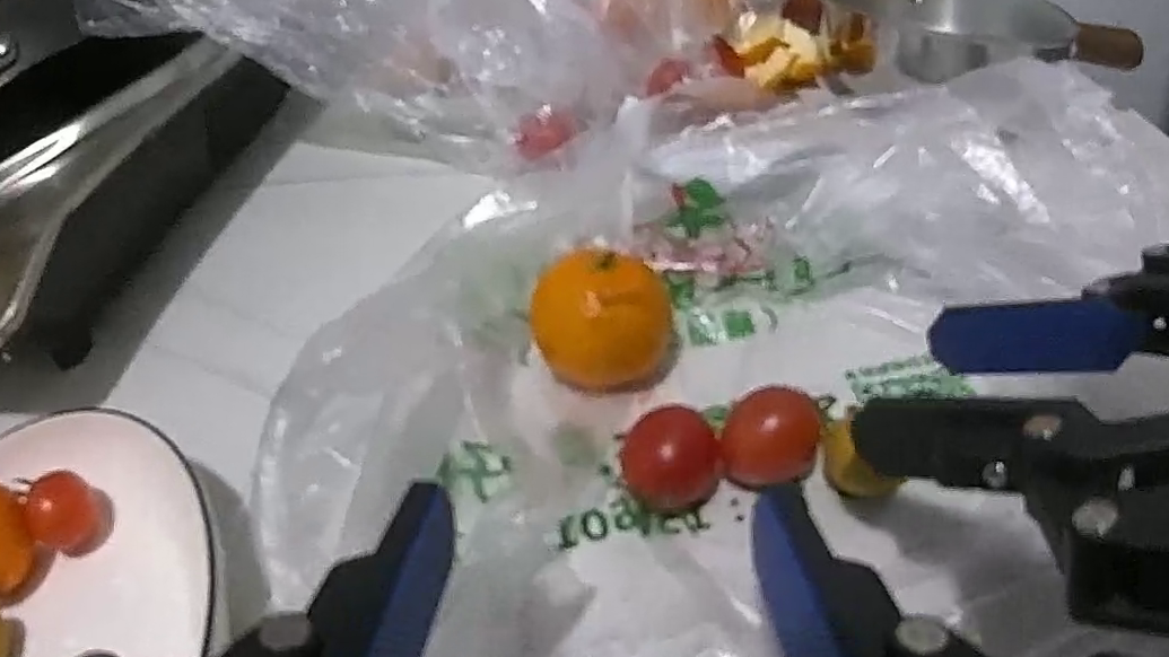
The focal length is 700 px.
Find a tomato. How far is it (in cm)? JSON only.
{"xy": [668, 453], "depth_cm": 17.6}
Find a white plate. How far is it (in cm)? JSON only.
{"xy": [140, 599], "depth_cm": 16.4}
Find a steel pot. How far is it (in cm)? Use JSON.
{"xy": [950, 19], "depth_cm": 31.4}
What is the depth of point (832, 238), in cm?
24.0
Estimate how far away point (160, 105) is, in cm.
29.3
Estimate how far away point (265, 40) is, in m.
0.347
